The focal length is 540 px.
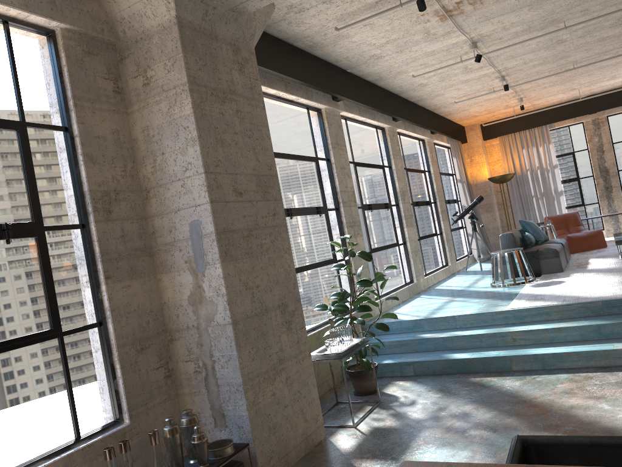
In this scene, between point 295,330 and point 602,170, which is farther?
point 602,170

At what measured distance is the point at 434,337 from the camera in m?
5.76

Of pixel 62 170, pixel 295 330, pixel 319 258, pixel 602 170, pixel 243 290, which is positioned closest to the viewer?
pixel 62 170

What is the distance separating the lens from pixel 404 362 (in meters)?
5.55

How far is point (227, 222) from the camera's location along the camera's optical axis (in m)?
3.64

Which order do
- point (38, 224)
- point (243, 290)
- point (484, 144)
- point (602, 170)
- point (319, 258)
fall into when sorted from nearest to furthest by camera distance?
point (38, 224)
point (243, 290)
point (319, 258)
point (602, 170)
point (484, 144)

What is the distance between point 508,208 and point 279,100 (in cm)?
900

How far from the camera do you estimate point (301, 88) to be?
6102mm

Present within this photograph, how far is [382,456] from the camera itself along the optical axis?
368 centimetres

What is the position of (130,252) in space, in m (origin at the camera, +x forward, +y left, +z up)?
(3.61, 1.21, -0.13)

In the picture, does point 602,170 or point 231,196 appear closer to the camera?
point 231,196

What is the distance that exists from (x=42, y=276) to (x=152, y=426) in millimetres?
1208

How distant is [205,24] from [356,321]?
2.89 metres

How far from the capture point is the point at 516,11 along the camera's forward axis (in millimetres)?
6021

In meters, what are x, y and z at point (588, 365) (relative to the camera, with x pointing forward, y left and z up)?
(4.73, -2.44, -1.16)

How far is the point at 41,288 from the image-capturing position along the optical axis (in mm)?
3080

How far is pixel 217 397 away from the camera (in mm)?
3596

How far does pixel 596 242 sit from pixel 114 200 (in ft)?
30.4

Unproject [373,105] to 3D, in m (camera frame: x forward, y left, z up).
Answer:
(7.65, -0.89, 1.82)

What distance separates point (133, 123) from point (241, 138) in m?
0.76

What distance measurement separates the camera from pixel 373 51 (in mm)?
6474

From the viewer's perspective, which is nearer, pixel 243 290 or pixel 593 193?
pixel 243 290

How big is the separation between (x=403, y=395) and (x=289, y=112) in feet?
10.6
